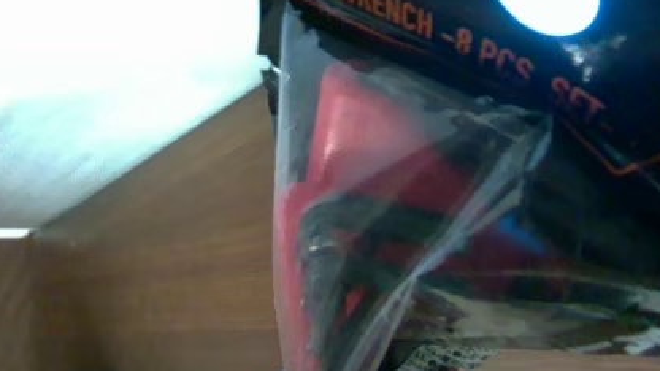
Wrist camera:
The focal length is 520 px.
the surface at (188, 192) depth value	14.9 inches.
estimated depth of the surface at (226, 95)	13.4 inches.
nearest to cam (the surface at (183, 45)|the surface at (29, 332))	The surface at (183, 45).
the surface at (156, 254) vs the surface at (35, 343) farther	The surface at (35, 343).
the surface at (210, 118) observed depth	14.2 inches.
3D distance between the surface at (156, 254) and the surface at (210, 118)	5.1 inches.
